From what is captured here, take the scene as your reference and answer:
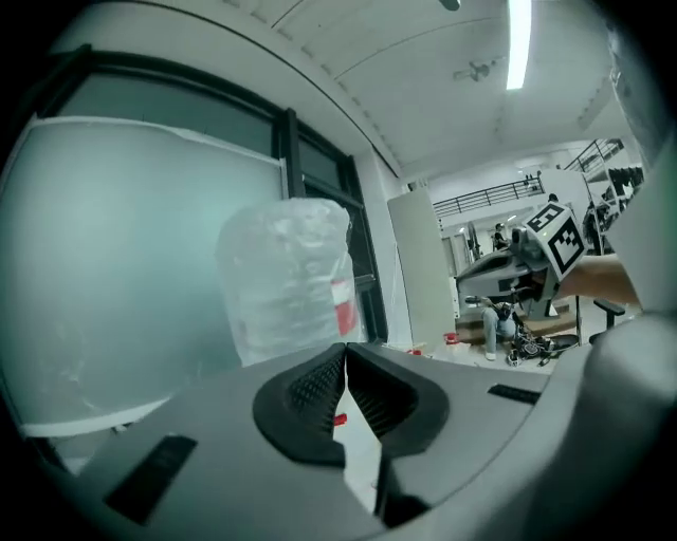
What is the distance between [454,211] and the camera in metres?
5.046

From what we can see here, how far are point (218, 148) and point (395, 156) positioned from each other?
2.331m

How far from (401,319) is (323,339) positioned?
4.694ft

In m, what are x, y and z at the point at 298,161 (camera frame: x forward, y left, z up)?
(0.931, 0.276, 0.721)

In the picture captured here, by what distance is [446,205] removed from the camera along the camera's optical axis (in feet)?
16.967

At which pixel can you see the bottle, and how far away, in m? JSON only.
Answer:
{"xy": [287, 280], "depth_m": 0.234}

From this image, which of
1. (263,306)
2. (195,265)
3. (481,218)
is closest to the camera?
(263,306)

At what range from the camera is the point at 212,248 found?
0.573m

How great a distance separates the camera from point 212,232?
1.891ft

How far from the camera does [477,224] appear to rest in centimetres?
454.7

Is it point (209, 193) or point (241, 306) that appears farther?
point (209, 193)

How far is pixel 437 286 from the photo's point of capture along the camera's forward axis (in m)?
1.299

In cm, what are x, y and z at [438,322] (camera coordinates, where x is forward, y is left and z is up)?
(129.7, -90.5, -50.1)

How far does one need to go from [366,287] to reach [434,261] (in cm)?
66.2

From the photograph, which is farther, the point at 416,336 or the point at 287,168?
the point at 416,336

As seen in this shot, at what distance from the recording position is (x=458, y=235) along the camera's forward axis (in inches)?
52.74

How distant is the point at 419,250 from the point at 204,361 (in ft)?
5.381

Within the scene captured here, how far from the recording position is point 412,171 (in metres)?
2.236
